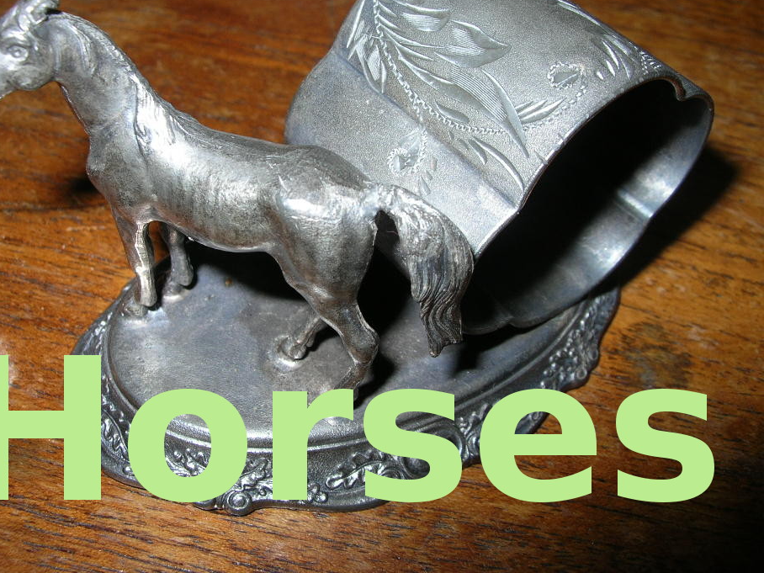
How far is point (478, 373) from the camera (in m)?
0.140
